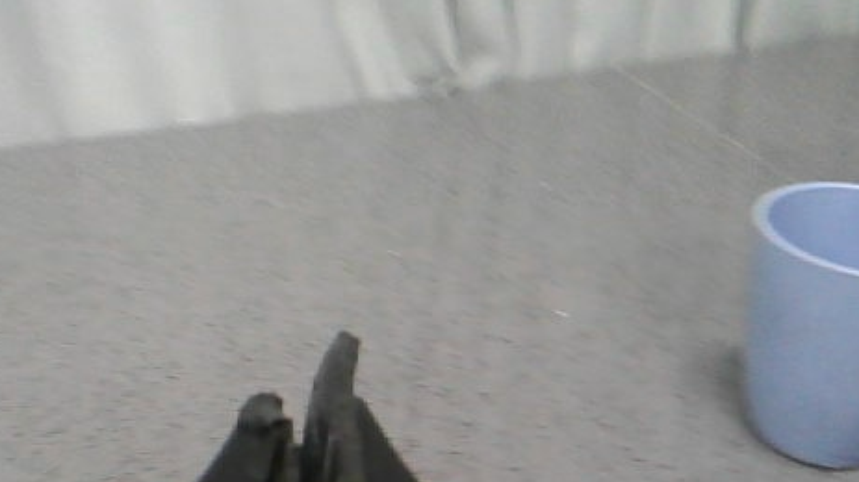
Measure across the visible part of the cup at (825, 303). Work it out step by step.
Actual span ~ 12.1 cm
Edge pixels: (825, 182), (825, 466)
Span in pixels = 466 - 182 = 284 px
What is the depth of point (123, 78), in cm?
73.7
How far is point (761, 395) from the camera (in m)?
0.397
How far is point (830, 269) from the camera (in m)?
0.339
